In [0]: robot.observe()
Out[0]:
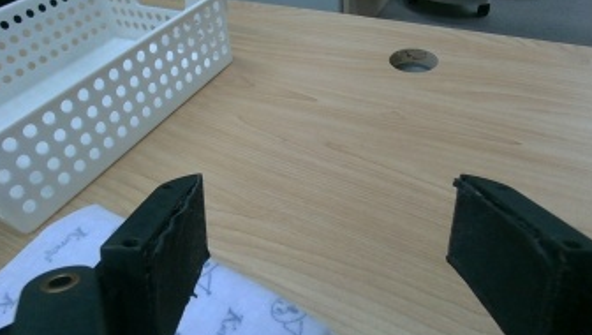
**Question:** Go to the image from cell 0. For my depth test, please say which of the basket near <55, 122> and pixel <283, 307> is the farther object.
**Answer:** the basket near <55, 122>

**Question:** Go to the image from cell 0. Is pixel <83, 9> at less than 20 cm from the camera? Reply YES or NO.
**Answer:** NO

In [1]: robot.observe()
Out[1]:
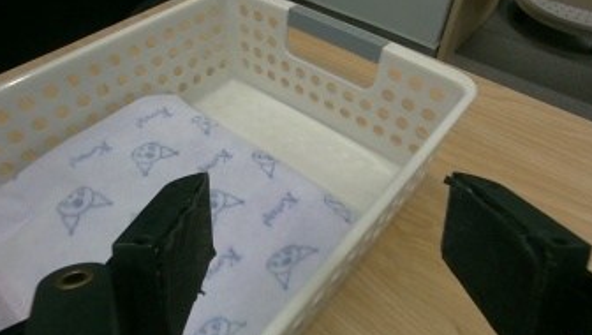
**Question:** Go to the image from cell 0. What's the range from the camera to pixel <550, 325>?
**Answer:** 6.6 cm

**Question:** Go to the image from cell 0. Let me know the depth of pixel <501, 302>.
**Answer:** 7.8 cm

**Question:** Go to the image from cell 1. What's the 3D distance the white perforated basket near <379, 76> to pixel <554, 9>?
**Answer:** 160.9 cm

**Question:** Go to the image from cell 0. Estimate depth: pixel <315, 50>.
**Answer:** 43.6 cm

